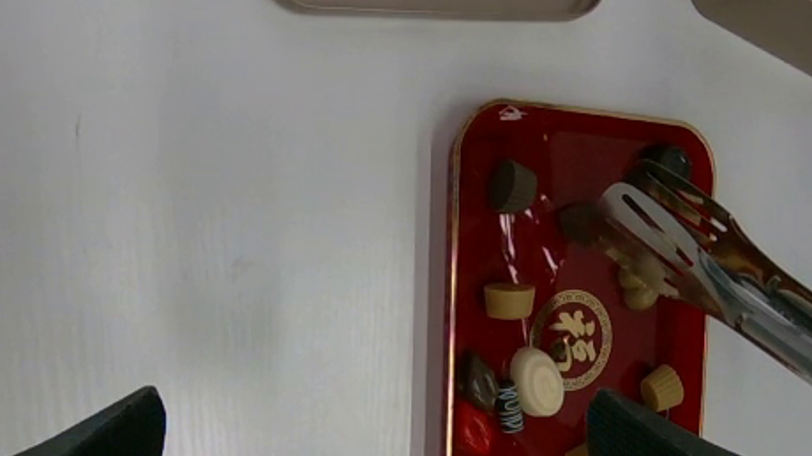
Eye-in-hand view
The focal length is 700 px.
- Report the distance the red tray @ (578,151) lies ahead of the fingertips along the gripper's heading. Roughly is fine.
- 225 mm.
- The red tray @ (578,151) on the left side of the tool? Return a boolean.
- False
